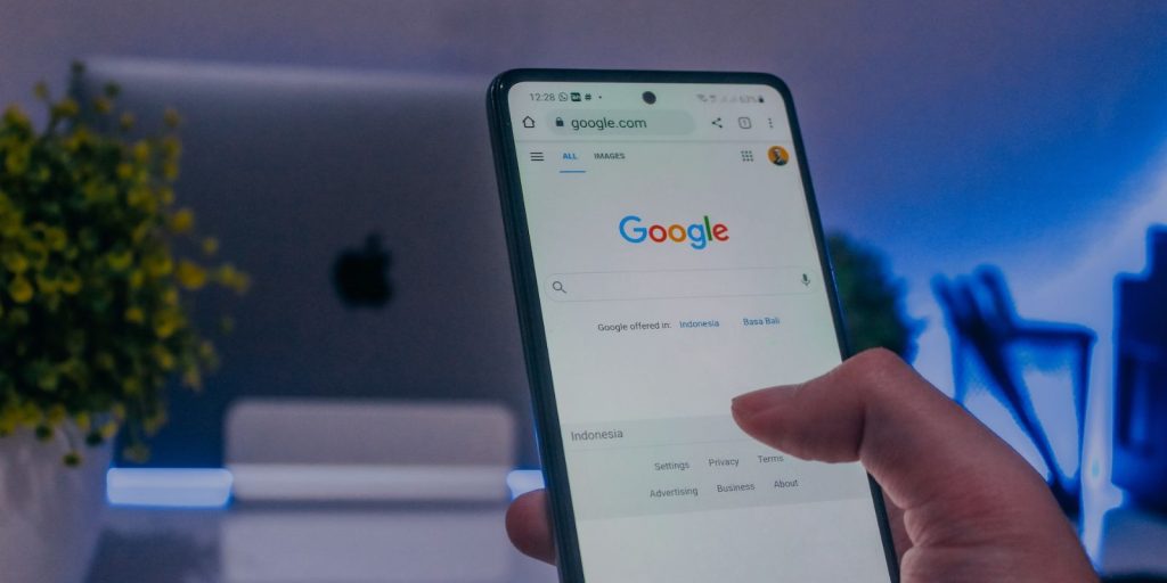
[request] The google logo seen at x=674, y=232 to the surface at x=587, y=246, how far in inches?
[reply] 0.9 inches
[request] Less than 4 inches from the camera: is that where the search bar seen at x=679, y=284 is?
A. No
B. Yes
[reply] A
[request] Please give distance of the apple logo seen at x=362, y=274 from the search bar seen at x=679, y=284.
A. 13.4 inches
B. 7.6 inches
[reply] A
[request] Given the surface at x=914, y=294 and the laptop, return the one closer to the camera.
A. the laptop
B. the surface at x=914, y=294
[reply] A
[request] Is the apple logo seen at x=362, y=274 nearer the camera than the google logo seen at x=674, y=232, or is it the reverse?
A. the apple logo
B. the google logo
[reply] B
